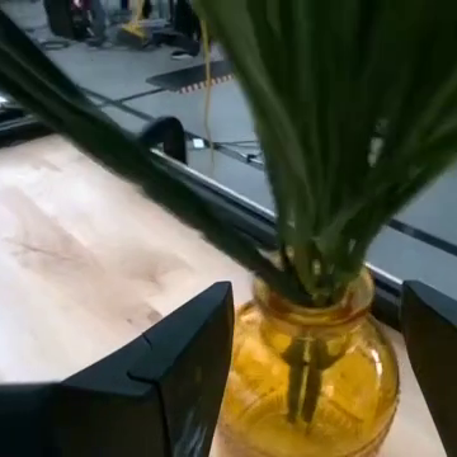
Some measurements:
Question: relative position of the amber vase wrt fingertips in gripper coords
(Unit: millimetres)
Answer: 1 millimeter to the left, 27 millimeters down and 1 millimeter back to get there.

